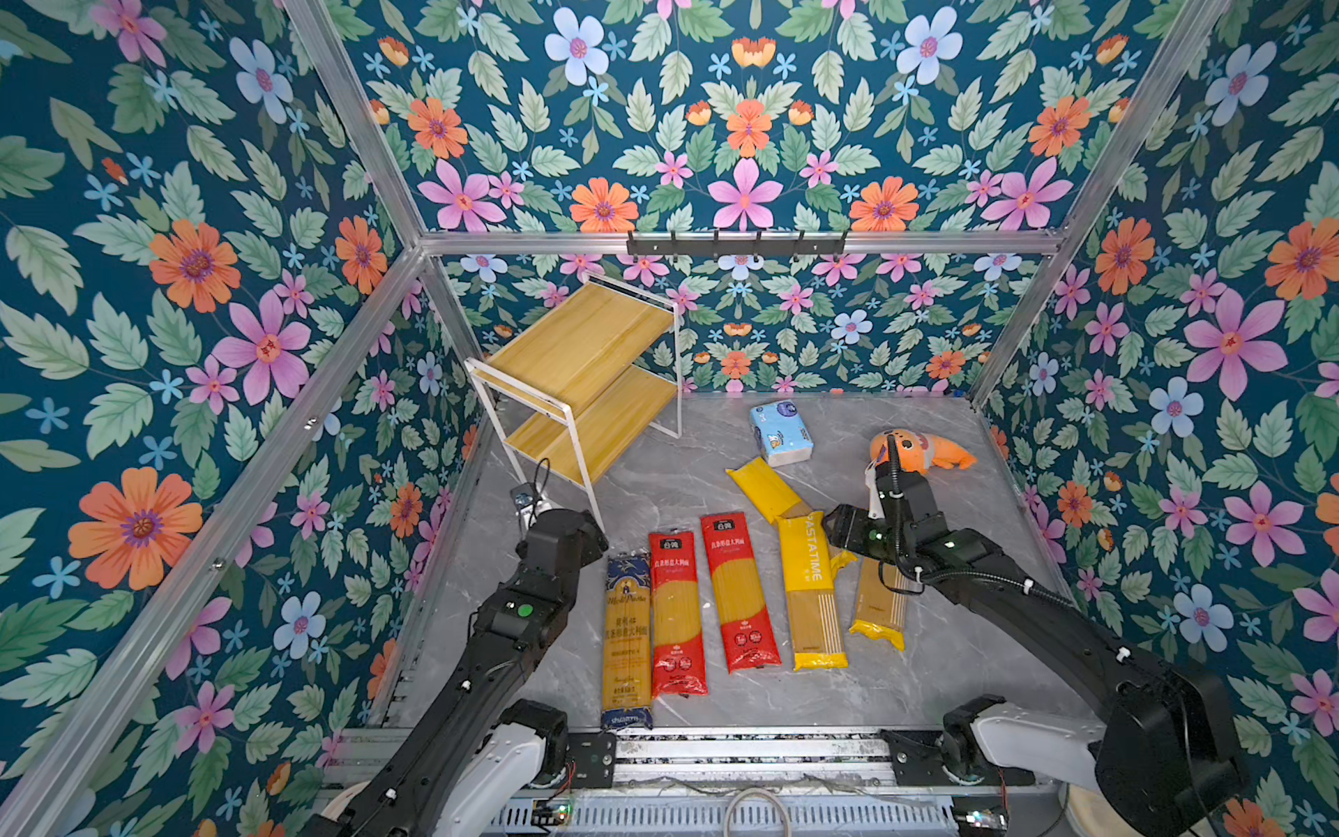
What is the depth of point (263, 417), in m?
0.656
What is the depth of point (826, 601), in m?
0.881
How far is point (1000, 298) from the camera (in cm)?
105.7
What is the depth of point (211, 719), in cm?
58.8
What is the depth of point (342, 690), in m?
0.795
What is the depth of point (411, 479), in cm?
97.7
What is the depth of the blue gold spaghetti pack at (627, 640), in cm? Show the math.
Opposite edges: (627, 551), (627, 728)
True size: about 28.8 cm
Size in pixels = 728 - 551 = 177 px
Focal length: about 510 px
Distance from the camera = focal length * true size / size in pixels = 510 * 28.8 / 177 = 83.0 cm
